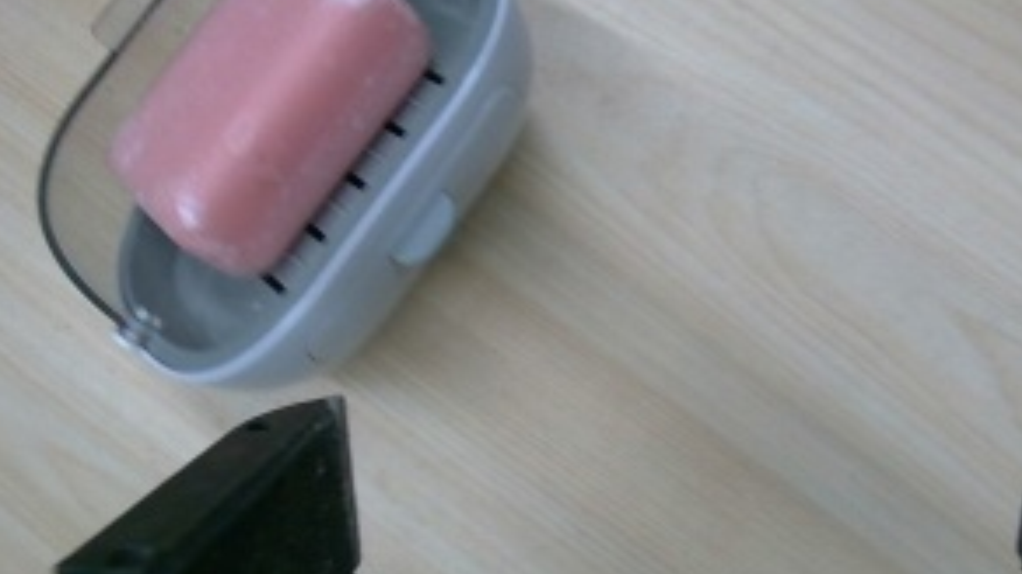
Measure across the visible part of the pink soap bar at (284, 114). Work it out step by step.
Real span ~ 4.7 cm
Edge pixels: (189, 41), (350, 166)
Span in pixels = sqrt((350 - 189)**2 + (166 - 41)**2) = 204 px
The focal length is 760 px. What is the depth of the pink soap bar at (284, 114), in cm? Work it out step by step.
Distance from the camera = focal length * real span / span in pixels = 760 * 4.7 / 204 = 17.5 cm
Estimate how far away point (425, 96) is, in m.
0.191
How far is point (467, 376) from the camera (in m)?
0.231
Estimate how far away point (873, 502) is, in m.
0.224
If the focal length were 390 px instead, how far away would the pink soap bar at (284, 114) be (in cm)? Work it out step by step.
Distance from the camera = focal length * real span / span in pixels = 390 * 4.7 / 204 = 9.0 cm
